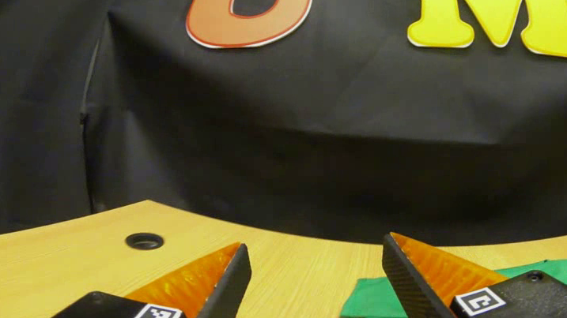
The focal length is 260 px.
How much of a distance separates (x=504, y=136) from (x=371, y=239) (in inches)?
9.80

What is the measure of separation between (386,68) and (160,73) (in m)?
0.38

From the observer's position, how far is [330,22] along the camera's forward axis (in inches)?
11.64

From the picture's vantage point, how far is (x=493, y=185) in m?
0.26

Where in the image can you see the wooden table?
(55, 268)

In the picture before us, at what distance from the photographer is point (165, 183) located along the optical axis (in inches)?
17.59

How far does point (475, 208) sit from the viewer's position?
10.97 inches

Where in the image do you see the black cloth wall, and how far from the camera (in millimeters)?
(332, 141), 320 millimeters

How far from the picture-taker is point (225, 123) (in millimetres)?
374

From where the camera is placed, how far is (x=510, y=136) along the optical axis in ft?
0.75

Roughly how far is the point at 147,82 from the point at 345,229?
0.45 m

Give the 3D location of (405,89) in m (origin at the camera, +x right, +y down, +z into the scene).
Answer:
(0.148, -0.095, 0.273)

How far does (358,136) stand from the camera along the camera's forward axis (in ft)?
0.99

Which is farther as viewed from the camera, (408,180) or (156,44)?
(156,44)

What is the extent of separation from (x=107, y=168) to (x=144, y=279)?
1.281 feet

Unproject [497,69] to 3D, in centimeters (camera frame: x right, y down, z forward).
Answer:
(27.8, -12.7, 22.3)

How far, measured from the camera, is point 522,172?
23.5 cm

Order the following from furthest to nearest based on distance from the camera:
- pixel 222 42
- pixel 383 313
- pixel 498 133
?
pixel 222 42, pixel 498 133, pixel 383 313

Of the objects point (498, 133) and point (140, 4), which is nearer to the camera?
point (498, 133)
